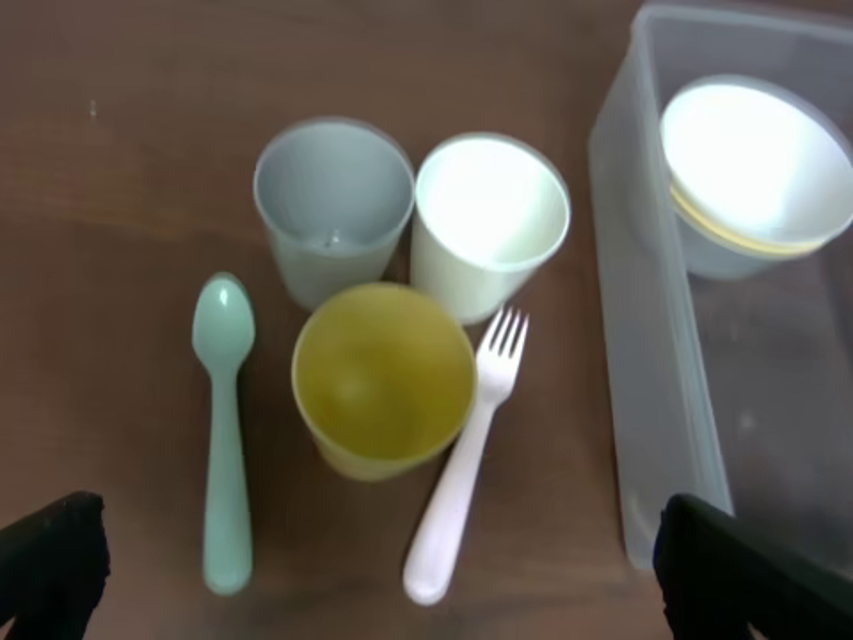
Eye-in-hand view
Want to know: the white cup located at (494, 203) or the yellow cup located at (382, 365), nearer the gripper tips? Answer in JSON.
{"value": "yellow cup"}
How far laterally do the gripper fingers have to travel to be aligned with the green spoon located at (224, 320), in cm? No need to be exact. Answer in JSON. Count right as positive.
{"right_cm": -8}
